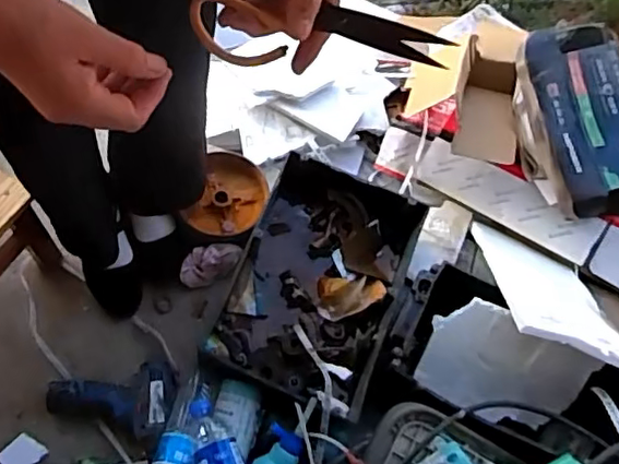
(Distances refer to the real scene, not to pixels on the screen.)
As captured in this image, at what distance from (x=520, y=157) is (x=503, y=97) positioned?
11.4 centimetres

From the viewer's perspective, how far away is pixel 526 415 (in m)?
1.044

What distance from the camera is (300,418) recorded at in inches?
36.11

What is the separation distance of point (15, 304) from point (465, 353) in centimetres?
74.2

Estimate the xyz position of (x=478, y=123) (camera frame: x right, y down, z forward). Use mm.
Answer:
(284, -189, 1146)

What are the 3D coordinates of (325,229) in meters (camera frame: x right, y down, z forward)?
(0.023, -0.006, 1.121)

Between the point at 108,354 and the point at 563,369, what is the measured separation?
2.272 feet

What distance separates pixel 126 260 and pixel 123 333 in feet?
0.393

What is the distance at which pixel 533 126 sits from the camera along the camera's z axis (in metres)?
1.123

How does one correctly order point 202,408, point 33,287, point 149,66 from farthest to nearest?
1. point 33,287
2. point 202,408
3. point 149,66

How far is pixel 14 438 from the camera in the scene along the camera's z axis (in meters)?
0.960

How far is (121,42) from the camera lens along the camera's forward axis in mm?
403

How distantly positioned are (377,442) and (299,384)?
0.462 feet

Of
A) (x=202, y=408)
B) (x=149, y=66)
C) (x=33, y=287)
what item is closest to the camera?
(x=149, y=66)

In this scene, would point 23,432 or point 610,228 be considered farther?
point 610,228

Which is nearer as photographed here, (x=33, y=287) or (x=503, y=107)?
(x=33, y=287)

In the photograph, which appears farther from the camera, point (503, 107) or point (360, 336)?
point (503, 107)

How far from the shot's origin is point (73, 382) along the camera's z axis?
0.966 m

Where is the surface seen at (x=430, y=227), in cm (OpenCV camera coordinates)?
(20.7, -1.2, 118.6)

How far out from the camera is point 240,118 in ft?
4.044

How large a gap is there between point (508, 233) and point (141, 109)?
2.972 ft

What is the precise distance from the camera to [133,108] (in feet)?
1.385

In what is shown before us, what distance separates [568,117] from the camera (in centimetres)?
111.2
